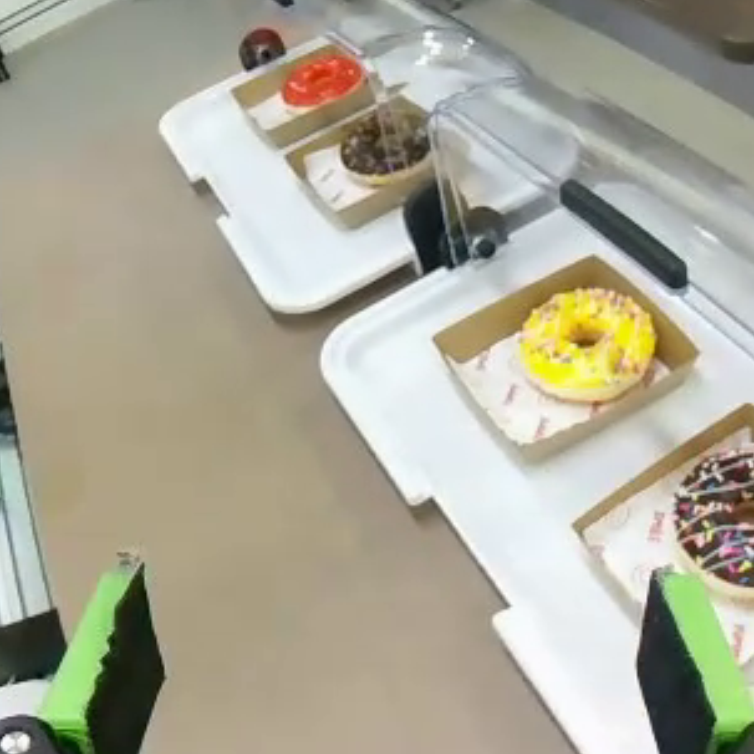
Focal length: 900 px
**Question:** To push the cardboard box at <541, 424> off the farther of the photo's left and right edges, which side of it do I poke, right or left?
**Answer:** right

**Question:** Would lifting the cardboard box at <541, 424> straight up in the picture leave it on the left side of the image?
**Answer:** no

